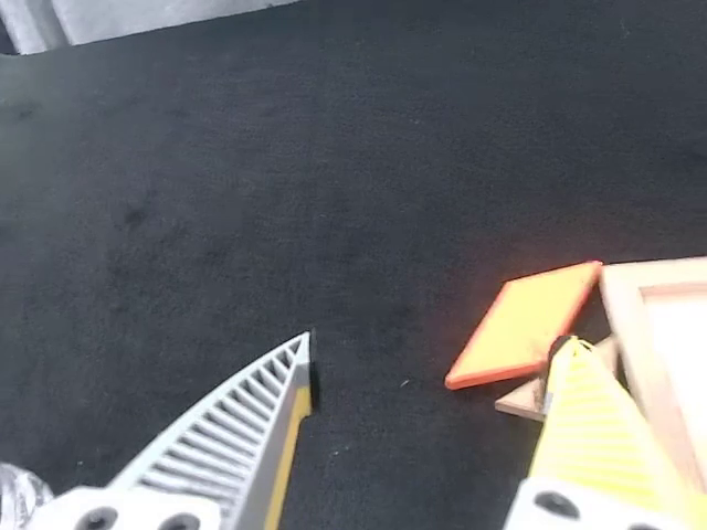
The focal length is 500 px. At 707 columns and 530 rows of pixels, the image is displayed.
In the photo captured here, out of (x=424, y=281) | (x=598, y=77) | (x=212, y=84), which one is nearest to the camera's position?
(x=424, y=281)

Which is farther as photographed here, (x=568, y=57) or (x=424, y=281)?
(x=568, y=57)

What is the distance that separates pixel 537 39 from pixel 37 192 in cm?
30.3

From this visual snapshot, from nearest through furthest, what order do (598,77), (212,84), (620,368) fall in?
(620,368) < (598,77) < (212,84)

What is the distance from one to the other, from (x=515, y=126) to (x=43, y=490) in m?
0.250

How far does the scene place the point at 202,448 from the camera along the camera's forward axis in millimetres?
86

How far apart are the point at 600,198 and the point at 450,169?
65 mm

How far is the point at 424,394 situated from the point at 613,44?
209 millimetres

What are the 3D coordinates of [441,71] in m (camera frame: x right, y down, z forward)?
(0.055, -0.104, 0.280)

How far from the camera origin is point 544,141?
0.234 m

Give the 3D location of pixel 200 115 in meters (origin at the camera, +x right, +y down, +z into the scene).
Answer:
(-0.087, -0.088, 0.310)

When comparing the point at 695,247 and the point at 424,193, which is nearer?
the point at 695,247

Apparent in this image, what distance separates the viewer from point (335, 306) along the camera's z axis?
21.1cm

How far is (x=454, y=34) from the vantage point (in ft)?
0.969

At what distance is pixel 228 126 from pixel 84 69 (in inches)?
6.55

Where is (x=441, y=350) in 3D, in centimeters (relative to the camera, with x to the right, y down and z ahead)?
(3.8, 3.4, 18.9)

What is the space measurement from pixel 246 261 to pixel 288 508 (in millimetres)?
109

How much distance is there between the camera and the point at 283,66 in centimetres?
32.0

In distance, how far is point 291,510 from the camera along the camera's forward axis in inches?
6.67

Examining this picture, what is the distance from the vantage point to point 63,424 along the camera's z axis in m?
0.210

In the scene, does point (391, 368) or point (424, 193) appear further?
point (424, 193)

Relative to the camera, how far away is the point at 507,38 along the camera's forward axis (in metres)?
0.282

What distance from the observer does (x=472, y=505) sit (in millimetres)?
158
